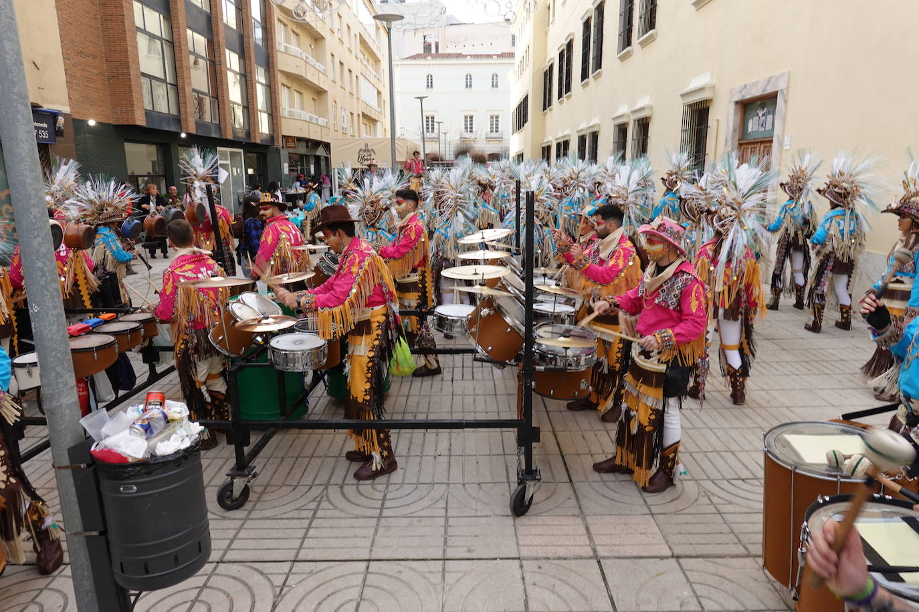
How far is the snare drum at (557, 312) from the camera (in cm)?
471.5
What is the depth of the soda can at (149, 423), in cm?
228.9
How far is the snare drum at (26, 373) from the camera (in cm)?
403.1
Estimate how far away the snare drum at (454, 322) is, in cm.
480.9
